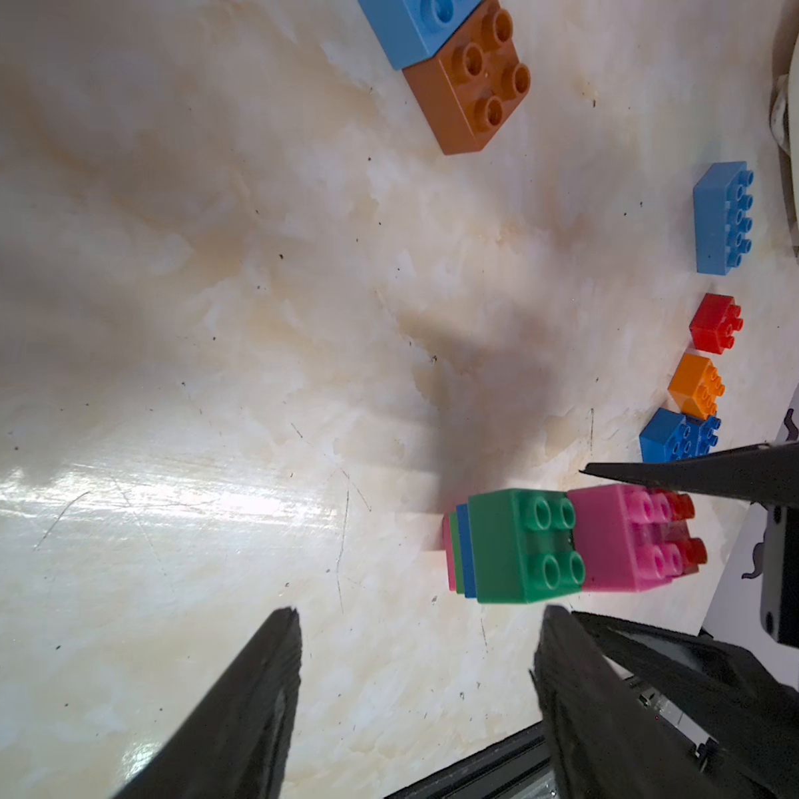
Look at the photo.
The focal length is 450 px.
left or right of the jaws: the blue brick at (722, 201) Right, judging by the image.
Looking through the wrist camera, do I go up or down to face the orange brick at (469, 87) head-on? Shift up.
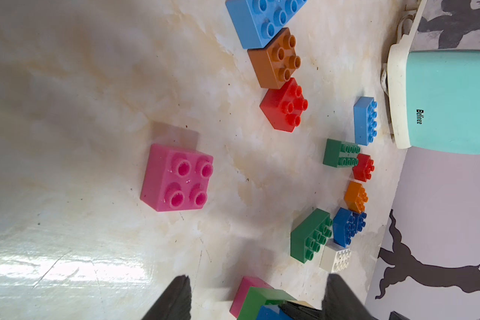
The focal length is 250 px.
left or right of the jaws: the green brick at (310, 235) Right, judging by the image.
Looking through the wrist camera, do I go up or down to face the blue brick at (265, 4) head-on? Shift up.
